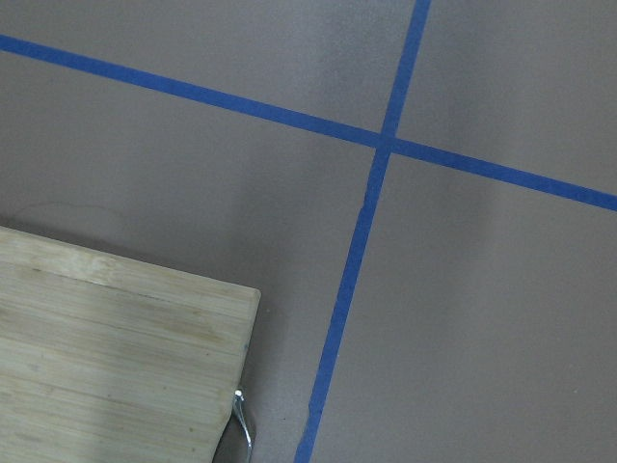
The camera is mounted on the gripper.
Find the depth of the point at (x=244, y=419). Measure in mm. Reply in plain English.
Seen from the camera, the point at (x=244, y=419) lies at a depth of 296 millimetres.
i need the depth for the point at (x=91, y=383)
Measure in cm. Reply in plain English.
The point at (x=91, y=383) is at a depth of 27.8 centimetres.
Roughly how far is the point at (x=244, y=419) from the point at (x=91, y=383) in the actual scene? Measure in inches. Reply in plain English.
The point at (x=244, y=419) and the point at (x=91, y=383) sit about 3.9 inches from each other.
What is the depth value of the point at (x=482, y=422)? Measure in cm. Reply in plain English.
Along the camera's viewing axis, the point at (x=482, y=422) is 30.1 centimetres out.
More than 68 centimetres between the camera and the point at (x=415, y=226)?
Nope
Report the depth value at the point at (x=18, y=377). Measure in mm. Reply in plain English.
In camera coordinates, the point at (x=18, y=377) has a depth of 277 millimetres.
